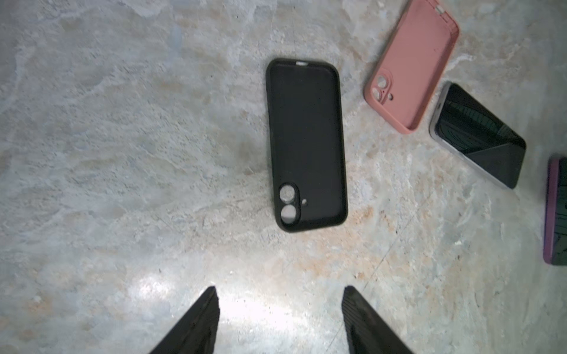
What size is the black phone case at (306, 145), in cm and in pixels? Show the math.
Physical size: about 15.3 cm
Endpoints: (301, 61), (312, 228)
Size in the image = sqrt((312 - 301)^2 + (228 - 61)^2) = 167 px
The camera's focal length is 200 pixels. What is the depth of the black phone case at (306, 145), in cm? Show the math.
Distance = focal length * physical size / size in the image = 200 * 15.3 / 167 = 18.3 cm
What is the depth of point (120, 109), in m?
0.158
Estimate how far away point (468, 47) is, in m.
0.254
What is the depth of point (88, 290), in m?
0.150
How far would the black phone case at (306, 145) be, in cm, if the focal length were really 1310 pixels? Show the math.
Distance = focal length * physical size / size in the image = 1310 * 15.3 / 167 = 120.0 cm
